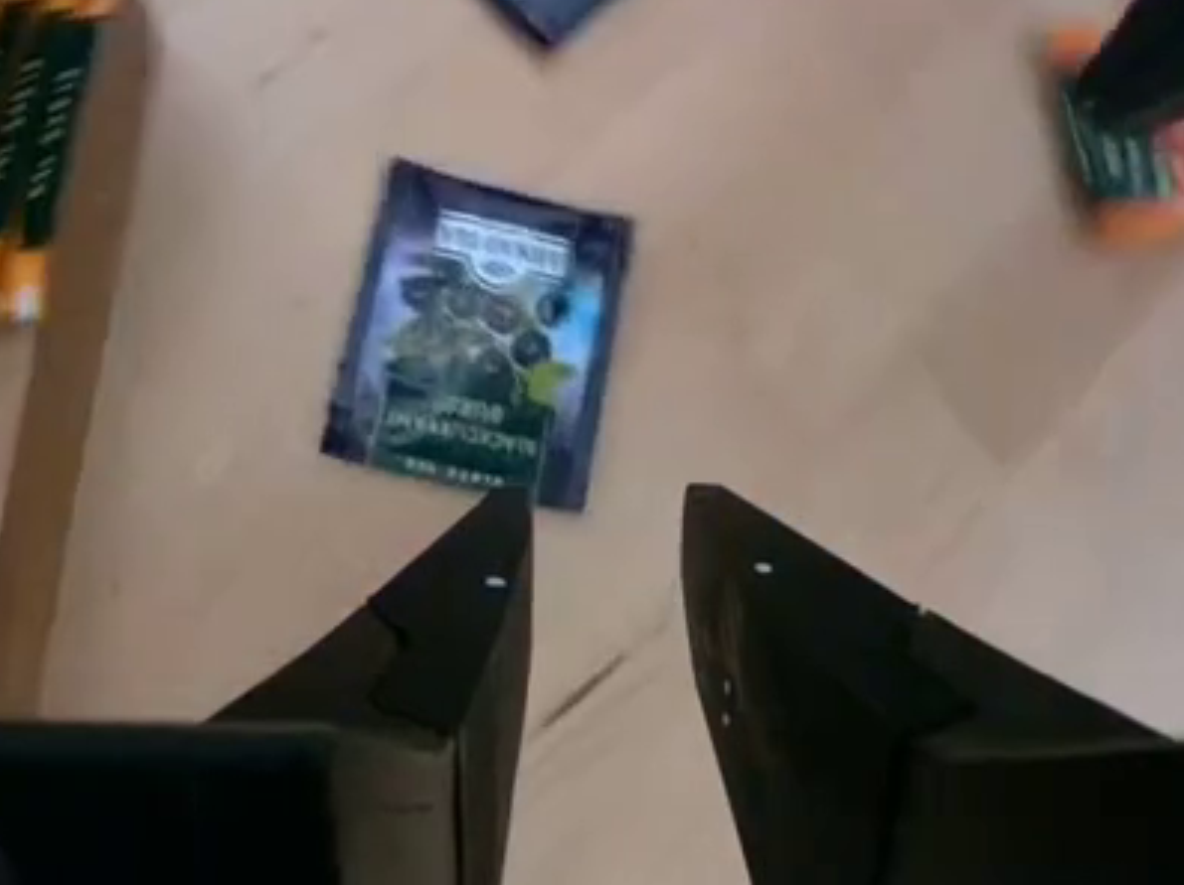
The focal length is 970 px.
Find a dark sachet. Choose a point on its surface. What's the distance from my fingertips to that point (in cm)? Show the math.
Where the fingertips would meet: pixel (578, 530), depth ≈ 11.0 cm
Dark sachet: pixel (478, 329), depth ≈ 23.6 cm
Forward = object depth - fingertip depth = 23.6 - 11.0 = 12.6 cm
Right of the fingertips ≈ -1.3 cm
Down from the fingertips ≈ -2.7 cm
Distance = √(forward² + right² + down²) = √(12.6² + (-1.3)² + (-2.7)²) = 13.0 cm
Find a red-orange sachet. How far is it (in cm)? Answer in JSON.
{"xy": [1173, 156], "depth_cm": 27.3}
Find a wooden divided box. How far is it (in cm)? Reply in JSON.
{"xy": [79, 204], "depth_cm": 17.5}
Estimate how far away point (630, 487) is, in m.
0.242
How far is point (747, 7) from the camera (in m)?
0.263
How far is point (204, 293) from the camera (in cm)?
23.1
